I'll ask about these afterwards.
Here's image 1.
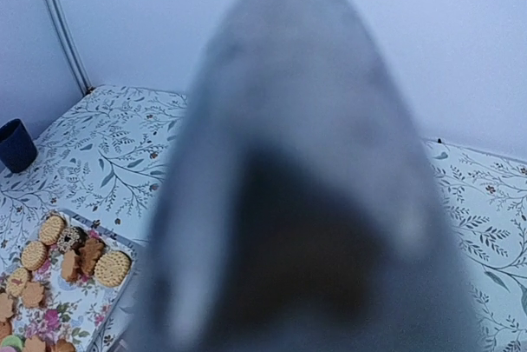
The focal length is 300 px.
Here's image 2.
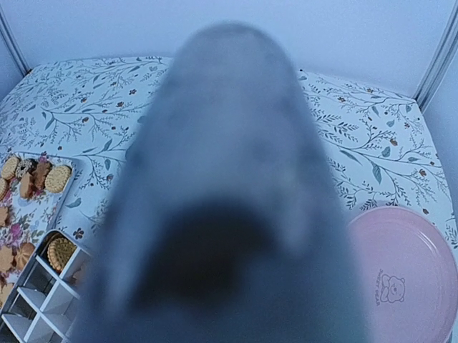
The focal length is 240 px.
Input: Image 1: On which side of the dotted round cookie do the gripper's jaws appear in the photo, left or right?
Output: right
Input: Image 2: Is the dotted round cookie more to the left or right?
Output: left
